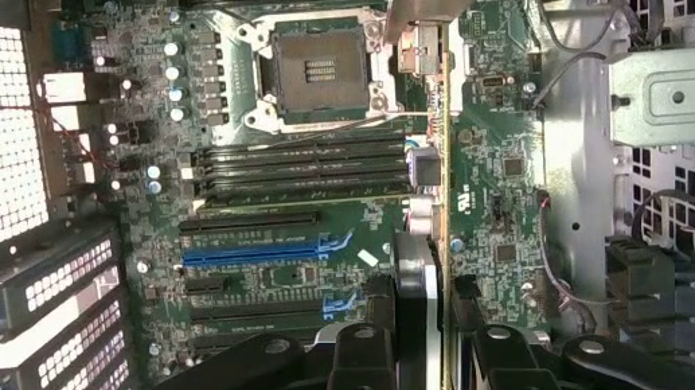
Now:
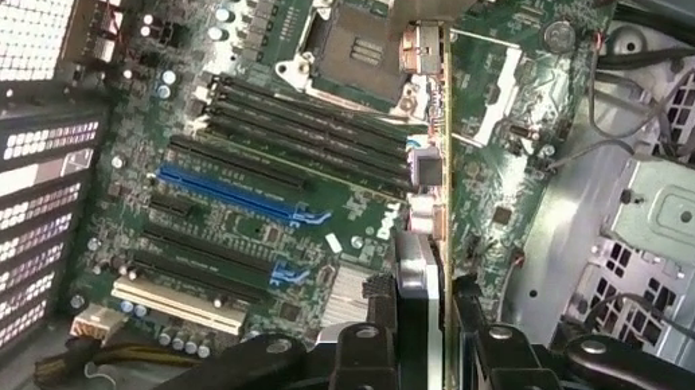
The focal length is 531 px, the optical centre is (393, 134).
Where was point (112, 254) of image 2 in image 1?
[175, 351]
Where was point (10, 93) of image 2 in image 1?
[13, 250]
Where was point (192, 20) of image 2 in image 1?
[152, 111]
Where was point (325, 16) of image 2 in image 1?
[269, 55]
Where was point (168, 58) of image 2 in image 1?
[146, 155]
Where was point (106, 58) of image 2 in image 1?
[90, 179]
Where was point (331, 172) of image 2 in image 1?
[336, 195]
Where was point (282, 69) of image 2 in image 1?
[251, 120]
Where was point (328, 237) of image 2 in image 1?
[360, 254]
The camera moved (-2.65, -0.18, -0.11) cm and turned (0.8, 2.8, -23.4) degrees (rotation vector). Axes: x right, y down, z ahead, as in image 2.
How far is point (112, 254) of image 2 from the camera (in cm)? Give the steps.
Match in image 1: (175, 351)
Lens distortion: small
With the camera's turn undone = (175, 351) rotated by (-0.8, -2.8, 23.4) degrees = (71, 252)
Disparity in x = 71 - 112 = -41 px
Pixels from centre = 71 - 393 = -322 px
Depth = (focal length * move right - pixels from centre * move ahead) / disparity = (531 * (-2.65) - (-322) * (-0.11)) / (-41) = (-1407.15 - 35.42) / (-41) = -1442.57 / (-41) = 35.2 cm
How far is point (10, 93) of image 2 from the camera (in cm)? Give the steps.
Match in image 1: (13, 250)
Lens distortion: small
With the camera's turn undone = (13, 250) rotated by (-0.8, -2.8, 23.4) degrees = (-45, 90)
Disparity in x = -45 - 10 = -55 px
Pixels from centre = -45 - 393 = -438 px
Depth = (focal length * move right - pixels from centre * move ahead) / disparity = (531 * (-2.65) - (-438) * (-0.11)) / (-55) = (-1407.15 - 48.18) / (-55) = -1455.33 / (-55) = 26.5 cm
